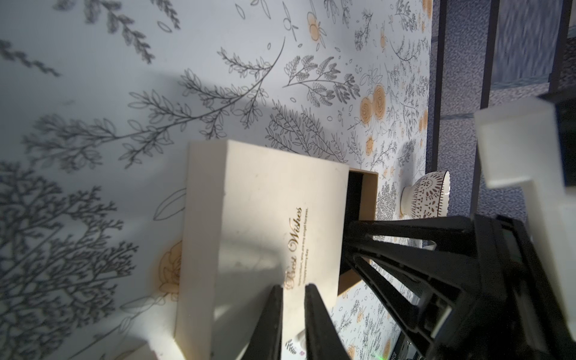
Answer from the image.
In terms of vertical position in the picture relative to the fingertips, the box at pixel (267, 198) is further up.
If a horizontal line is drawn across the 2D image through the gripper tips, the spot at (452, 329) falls below it.
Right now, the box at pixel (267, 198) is 0.045 m from the gripper tips.
